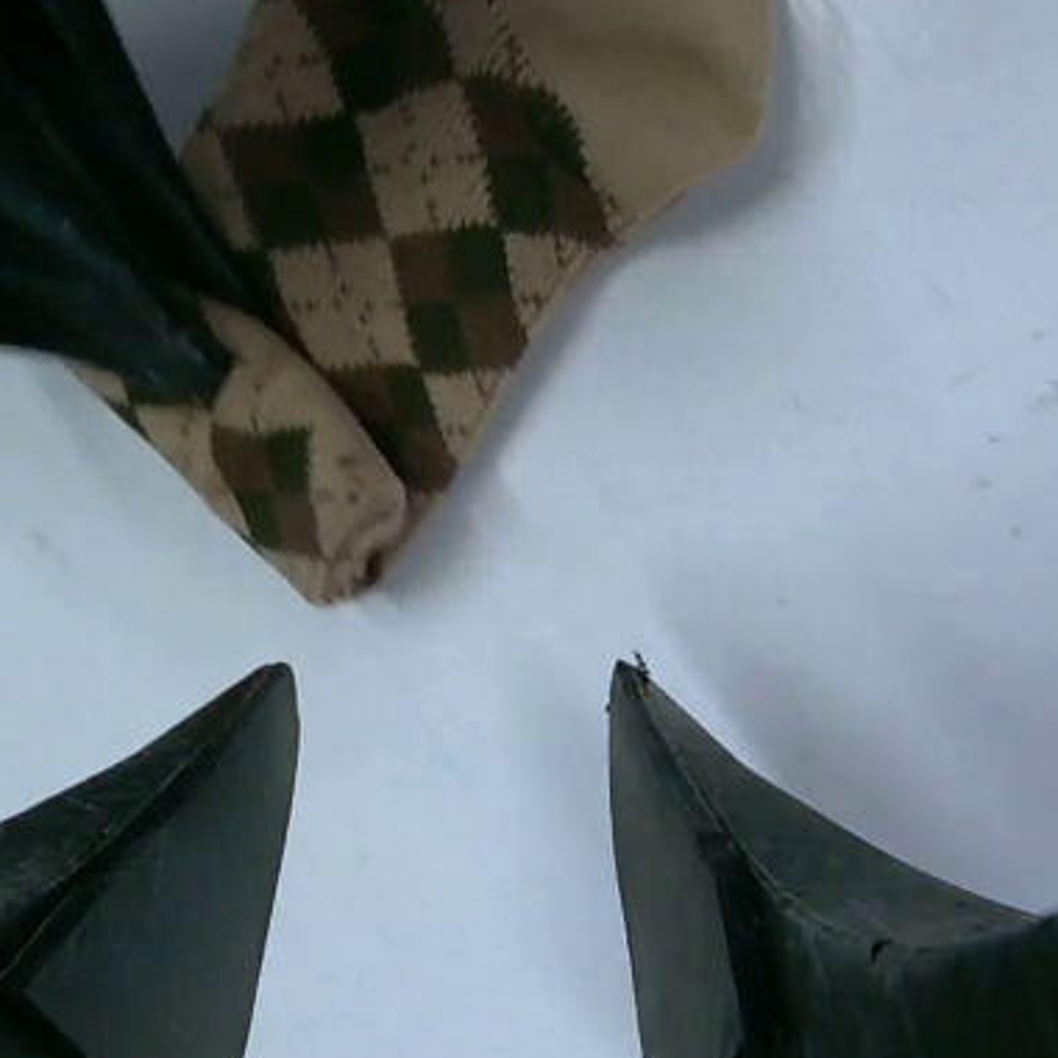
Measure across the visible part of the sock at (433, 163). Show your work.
Physical span: about 7.6 cm
Edge pixels: (255, 9), (571, 282)
Span in the image = sqrt((571 - 255)^2 + (282 - 9)^2) = 418 px
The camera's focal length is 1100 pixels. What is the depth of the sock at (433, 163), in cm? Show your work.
Distance from the camera = focal length * physical span / span in the image = 1100 * 7.6 / 418 = 20.0 cm
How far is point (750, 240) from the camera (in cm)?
19.0
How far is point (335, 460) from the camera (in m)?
0.202
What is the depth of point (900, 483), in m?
0.192
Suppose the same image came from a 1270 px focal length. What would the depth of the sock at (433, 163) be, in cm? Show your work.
Distance from the camera = focal length * physical span / span in the image = 1270 * 7.6 / 418 = 23.1 cm
